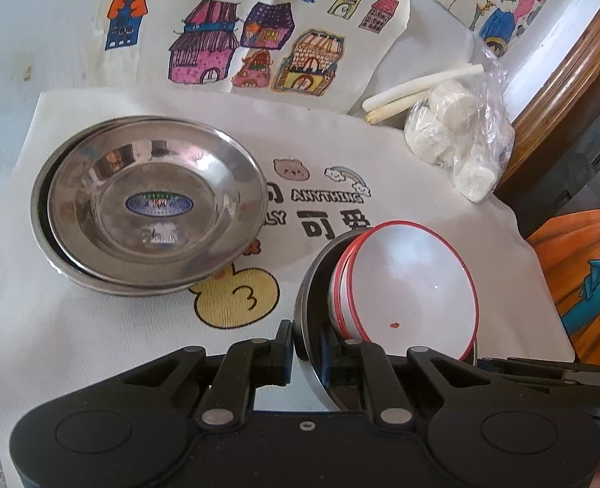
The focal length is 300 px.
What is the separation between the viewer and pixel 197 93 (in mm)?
317

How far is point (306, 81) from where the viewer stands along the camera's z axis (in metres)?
0.371

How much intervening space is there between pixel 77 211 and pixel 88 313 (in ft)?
0.220

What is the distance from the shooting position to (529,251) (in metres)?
0.464

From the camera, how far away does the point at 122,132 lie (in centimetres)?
20.5

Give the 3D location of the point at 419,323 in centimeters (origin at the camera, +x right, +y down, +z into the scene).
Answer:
(7.0, 4.7, 16.5)

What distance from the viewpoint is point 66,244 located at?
137 mm

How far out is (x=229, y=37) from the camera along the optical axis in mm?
285

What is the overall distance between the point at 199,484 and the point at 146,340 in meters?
0.139

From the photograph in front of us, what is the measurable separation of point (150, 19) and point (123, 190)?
0.660 feet

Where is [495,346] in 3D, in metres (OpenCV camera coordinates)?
(0.217, 0.113, 0.274)

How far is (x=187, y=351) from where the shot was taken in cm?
9.1

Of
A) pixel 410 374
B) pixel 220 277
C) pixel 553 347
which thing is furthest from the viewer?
pixel 553 347

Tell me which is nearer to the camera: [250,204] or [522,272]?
[250,204]

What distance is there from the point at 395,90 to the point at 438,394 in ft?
1.554

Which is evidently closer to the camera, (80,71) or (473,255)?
(80,71)

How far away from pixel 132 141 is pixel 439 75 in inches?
17.73

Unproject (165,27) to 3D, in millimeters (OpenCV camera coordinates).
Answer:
(-146, -234, 243)

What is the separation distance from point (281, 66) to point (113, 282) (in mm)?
326

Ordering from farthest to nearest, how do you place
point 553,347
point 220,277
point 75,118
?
point 553,347 → point 75,118 → point 220,277

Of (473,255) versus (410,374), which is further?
(473,255)

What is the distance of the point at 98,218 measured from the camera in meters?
0.174

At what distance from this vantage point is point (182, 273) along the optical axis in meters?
0.161
